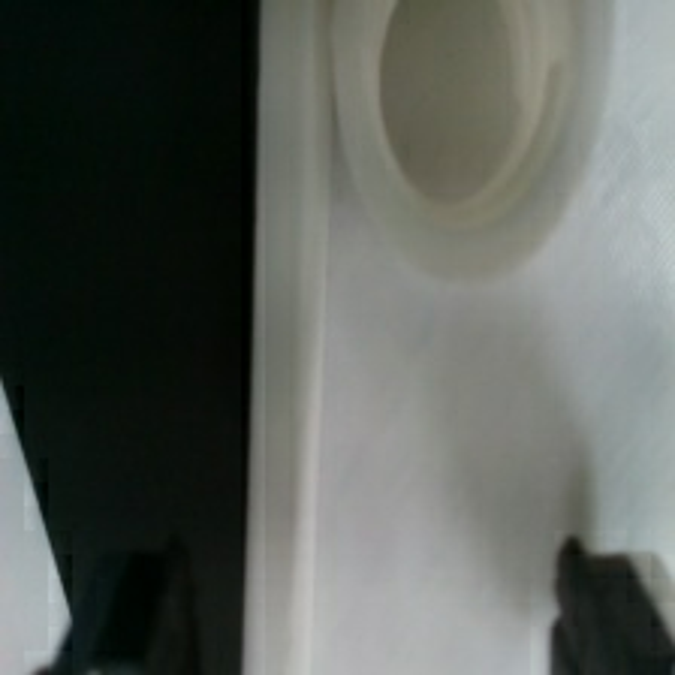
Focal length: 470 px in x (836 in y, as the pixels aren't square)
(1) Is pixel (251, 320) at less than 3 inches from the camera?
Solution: no
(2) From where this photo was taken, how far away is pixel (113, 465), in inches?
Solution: Roughly 4.3 inches from the viewpoint.
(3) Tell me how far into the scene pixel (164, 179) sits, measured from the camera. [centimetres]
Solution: Pixel (164, 179) sits about 10.2 centimetres away.
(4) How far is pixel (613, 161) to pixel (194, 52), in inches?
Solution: ~3.4 inches
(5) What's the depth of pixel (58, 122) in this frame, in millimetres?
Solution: Close to 102 millimetres.
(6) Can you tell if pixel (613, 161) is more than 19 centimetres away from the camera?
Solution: no
